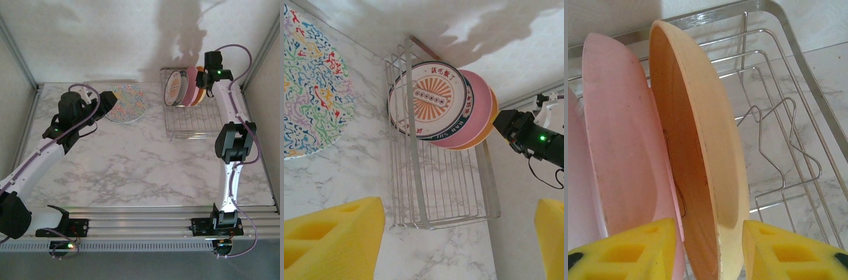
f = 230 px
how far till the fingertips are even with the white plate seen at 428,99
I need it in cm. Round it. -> about 40 centimetres
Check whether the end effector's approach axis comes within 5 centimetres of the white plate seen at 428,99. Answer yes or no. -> no
